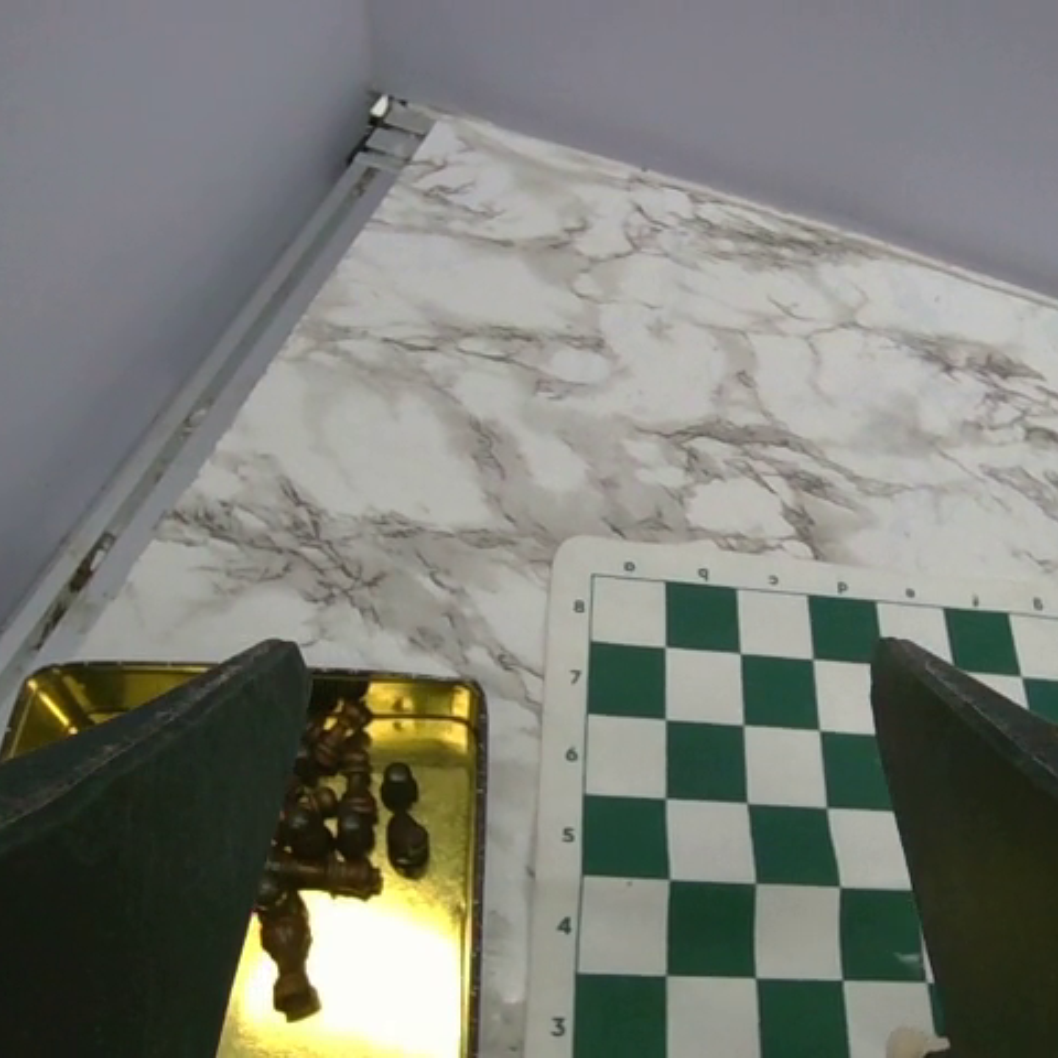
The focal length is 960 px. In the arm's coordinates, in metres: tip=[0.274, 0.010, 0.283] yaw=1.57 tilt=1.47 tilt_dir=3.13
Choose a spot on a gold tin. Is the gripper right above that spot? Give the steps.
Gold tin: pixel (393, 964)
Spot straight below the gripper: (493, 979)
Gap right in the picture: about -0.039 m
Gap up in the picture: about 0.004 m
Picture right, in the arm's axes = (cos(yaw), sin(yaw)) = (cos(1.57), sin(1.57)) = (0.001, 1.000)
Picture up, in the arm's axes = (-sin(yaw), cos(yaw)) = (-1.000, 0.001)
Move = gap right * picture right + gap up * picture up = -0.039 * (0.001, 1.000) + 0.004 * (-1.000, 0.001) = (-0.004, -0.039) m
Goal = tip + move = (0.274, 0.010) + (-0.004, -0.039) = (0.270, -0.029) m
Length of the move = sqrt((-0.004)^2 + (-0.039)^2) = 0.039 m
Lined up (within 0.02 m)? 0.039 >= 0.02, so no
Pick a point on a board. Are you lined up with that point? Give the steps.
Board: pixel (724, 909)
Spot straight below the gripper: (493, 979)
Gap right in the picture: about 0.093 m
Gap up in the picture: about 0.029 m
Picture right, in the arm's axes = (cos(yaw), sin(yaw)) = (cos(1.57), sin(1.57)) = (0.001, 1.000)
Picture up, in the arm's axes = (-sin(yaw), cos(yaw)) = (-1.000, 0.001)
Move = gap right * picture right + gap up * picture up = 0.093 * (0.001, 1.000) + 0.029 * (-1.000, 0.001) = (-0.029, 0.093) m
Goal = tip + move = (0.274, 0.010) + (-0.029, 0.093) = (0.245, 0.103) m
Length of the move = sqrt((-0.029)^2 + 0.093^2) = 0.097 m
Lined up (within 0.02 m)? 0.097 >= 0.02, so no
